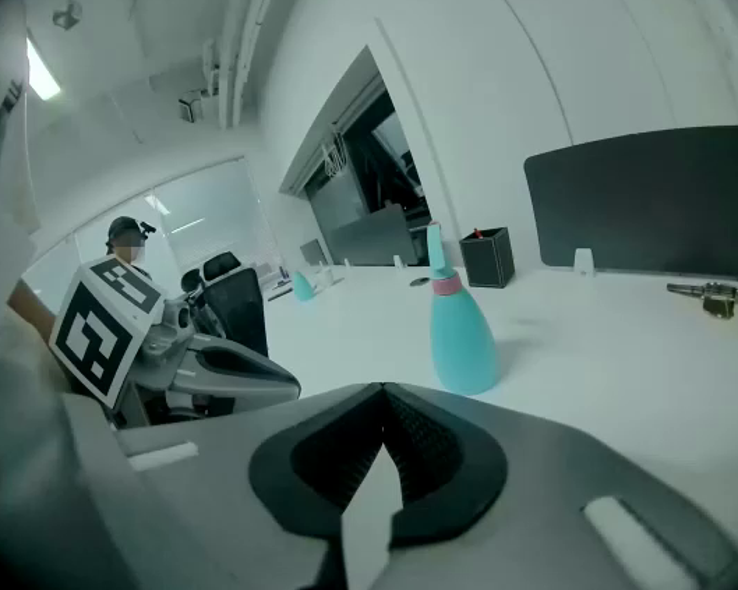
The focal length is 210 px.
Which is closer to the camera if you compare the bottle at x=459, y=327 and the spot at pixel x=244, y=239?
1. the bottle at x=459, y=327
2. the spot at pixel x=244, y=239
1.

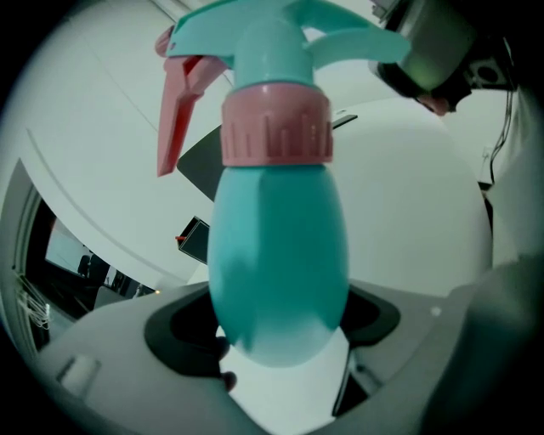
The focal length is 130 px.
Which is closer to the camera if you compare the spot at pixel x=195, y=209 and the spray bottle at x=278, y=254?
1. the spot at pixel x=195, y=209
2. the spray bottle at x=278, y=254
2.

